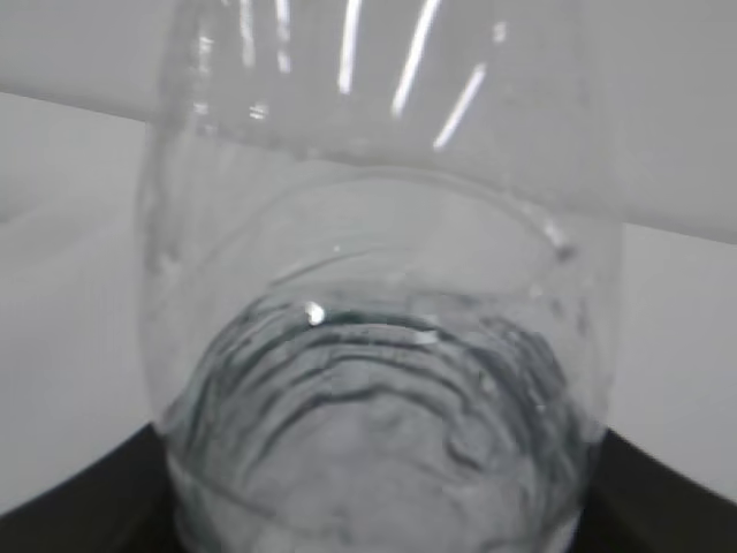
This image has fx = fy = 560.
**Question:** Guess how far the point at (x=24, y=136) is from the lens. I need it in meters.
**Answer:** Roughly 0.537 meters.

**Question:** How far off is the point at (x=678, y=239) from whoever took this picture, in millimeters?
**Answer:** The depth is 409 millimeters.

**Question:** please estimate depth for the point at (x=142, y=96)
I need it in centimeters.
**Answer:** Somewhere near 56.6 centimeters.

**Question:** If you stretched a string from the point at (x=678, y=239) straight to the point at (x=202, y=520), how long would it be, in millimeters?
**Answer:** roughly 408 millimeters

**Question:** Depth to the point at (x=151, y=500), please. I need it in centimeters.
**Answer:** The point at (x=151, y=500) sits about 6.9 centimeters away.

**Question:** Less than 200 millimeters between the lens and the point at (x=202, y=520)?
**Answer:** Yes

